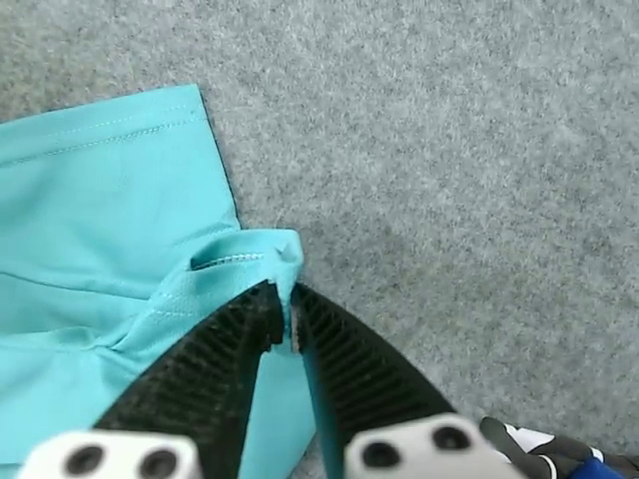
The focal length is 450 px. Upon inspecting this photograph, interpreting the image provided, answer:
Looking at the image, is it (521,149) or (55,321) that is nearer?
(55,321)

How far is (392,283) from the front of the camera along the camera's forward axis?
0.21 metres

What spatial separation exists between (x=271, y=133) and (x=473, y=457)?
0.536 ft

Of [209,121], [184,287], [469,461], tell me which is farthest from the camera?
[209,121]

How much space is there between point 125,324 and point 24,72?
0.12 meters

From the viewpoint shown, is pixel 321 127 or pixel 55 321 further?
pixel 321 127

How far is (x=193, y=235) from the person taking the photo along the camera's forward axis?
0.20 m

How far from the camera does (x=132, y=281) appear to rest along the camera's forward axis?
0.19 meters

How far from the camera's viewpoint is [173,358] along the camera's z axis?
9.9 centimetres

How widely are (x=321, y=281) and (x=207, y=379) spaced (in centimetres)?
11.8

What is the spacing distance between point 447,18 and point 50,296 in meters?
0.21

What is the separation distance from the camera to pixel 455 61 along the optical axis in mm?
217

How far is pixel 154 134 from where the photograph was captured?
20.2cm

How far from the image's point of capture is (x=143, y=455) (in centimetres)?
7.2

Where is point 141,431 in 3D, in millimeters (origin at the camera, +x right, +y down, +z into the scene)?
(-30, 34, 79)

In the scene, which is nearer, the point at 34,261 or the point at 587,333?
the point at 34,261

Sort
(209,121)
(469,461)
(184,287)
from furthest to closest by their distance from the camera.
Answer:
(209,121) > (184,287) > (469,461)

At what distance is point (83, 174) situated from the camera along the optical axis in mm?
199

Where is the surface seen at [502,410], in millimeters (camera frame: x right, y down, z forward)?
(90, 85, 218)

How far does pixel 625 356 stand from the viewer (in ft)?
0.74

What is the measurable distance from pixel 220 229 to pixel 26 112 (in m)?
0.10

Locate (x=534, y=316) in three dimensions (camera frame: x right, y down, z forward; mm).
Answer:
(107, 40, 220)

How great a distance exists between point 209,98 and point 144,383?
0.15 meters
